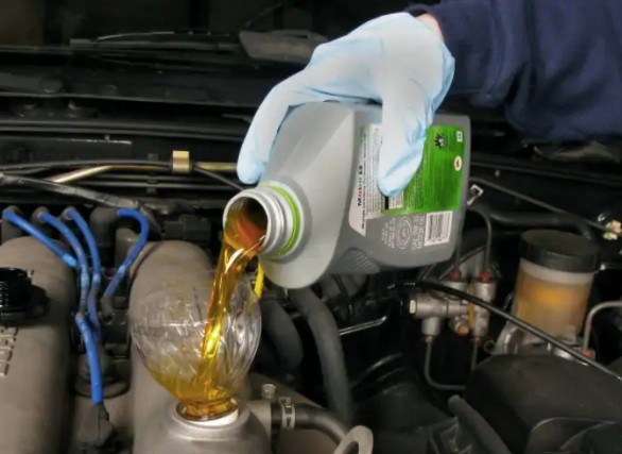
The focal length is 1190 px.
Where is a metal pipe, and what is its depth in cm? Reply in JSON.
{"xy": [134, 167], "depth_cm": 122.9}
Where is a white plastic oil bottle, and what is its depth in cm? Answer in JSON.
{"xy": [349, 197], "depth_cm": 92.9}
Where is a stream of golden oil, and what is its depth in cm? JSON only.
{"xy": [226, 280], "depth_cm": 92.9}
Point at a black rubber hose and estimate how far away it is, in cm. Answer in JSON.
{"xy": [327, 351], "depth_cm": 111.4}
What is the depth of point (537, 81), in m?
1.025
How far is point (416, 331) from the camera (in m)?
1.315
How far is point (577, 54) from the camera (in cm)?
101.2
